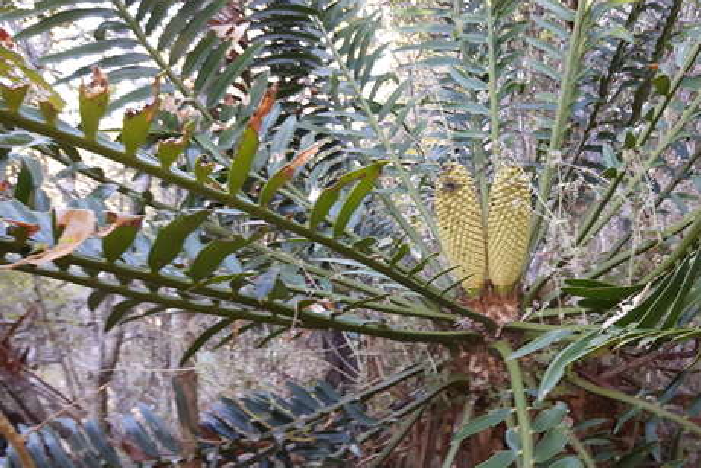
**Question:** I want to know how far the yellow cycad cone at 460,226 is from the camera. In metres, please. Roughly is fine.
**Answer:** around 2.89 metres

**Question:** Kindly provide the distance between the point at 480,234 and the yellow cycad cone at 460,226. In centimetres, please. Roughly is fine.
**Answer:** around 6 centimetres

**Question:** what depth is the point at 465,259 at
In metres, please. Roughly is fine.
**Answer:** around 2.93 metres

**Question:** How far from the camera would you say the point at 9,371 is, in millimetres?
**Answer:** around 2813 millimetres

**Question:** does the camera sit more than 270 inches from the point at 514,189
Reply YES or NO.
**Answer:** NO

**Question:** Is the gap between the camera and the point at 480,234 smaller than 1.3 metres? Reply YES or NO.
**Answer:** NO

